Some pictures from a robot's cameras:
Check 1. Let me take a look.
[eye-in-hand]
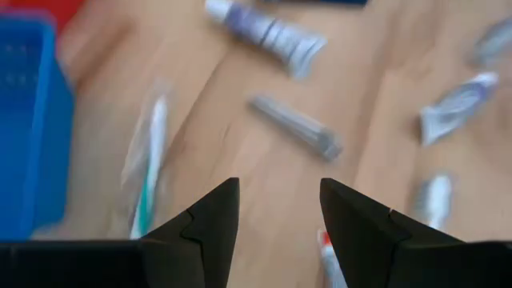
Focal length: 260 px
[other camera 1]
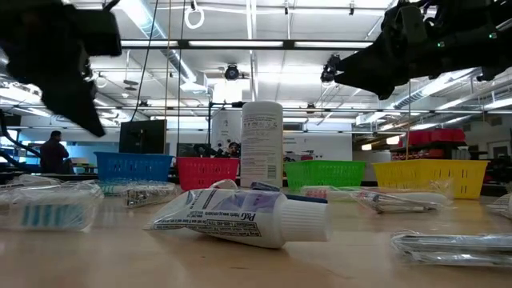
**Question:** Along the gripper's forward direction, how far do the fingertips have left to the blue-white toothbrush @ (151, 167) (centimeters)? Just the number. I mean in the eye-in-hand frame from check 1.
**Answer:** 5.6

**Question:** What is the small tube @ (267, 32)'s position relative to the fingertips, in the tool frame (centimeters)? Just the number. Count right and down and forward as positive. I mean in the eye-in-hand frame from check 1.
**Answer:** (-0.3, -7.0, 12.2)

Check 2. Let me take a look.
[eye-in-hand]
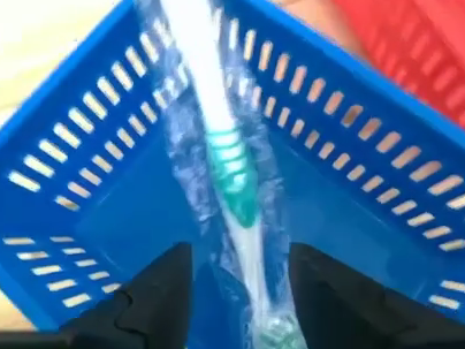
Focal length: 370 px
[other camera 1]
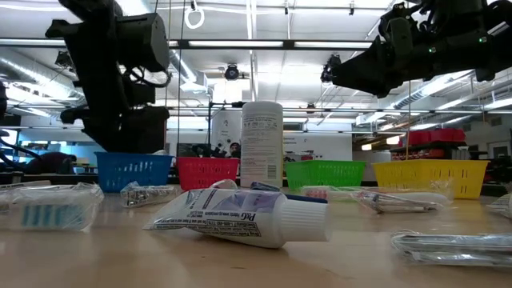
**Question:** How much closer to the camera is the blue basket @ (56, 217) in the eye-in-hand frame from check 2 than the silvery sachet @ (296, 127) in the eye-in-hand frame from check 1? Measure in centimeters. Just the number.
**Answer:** 5.0

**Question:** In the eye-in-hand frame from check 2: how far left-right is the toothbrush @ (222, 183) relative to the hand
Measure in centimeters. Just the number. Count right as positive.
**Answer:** -0.6

